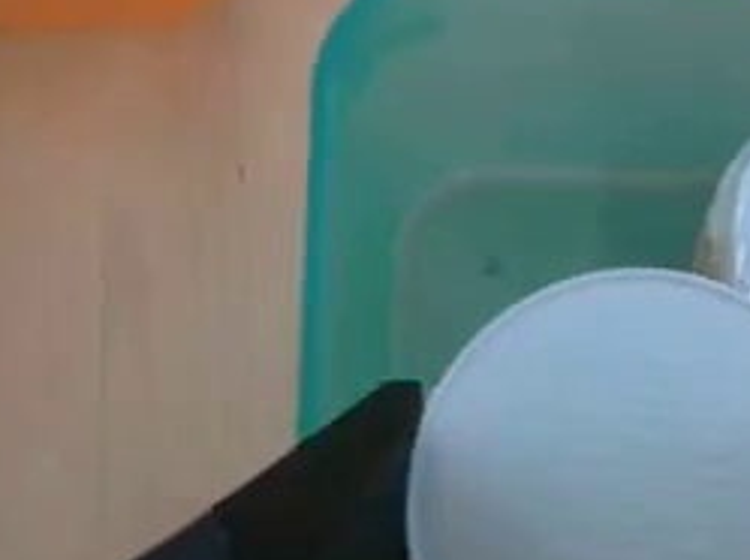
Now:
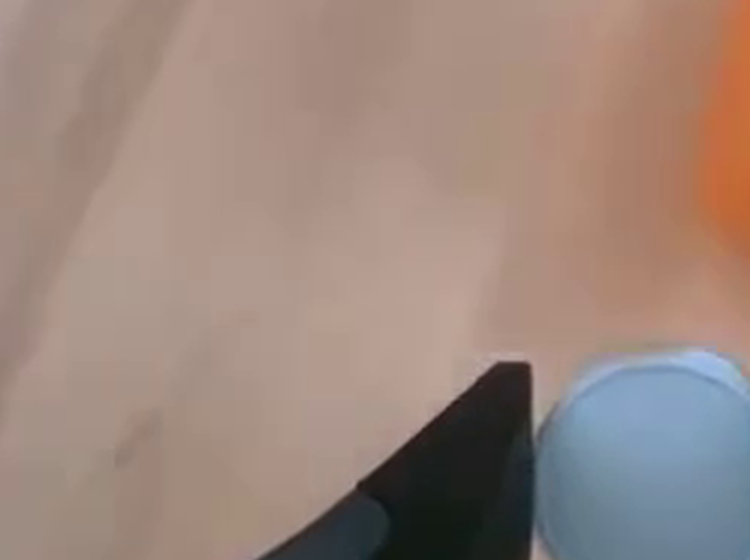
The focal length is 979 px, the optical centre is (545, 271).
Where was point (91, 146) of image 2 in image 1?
out of view
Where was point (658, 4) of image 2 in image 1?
out of view
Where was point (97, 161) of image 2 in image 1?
out of view
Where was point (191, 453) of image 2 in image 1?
out of view
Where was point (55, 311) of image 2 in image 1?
out of view
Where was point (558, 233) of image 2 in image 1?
out of view
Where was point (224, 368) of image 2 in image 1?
out of view
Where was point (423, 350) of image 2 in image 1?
out of view
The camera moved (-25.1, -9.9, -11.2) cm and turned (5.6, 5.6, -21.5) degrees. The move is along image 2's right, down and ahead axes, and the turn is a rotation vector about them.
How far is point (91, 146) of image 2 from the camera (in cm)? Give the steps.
Same point in image 1: out of view, so can't triangulate
Depth by eye ≈ 22.4 cm
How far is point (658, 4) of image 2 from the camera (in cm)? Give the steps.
Same point in image 1: out of view, so can't triangulate
Depth by eye ≈ 28.0 cm
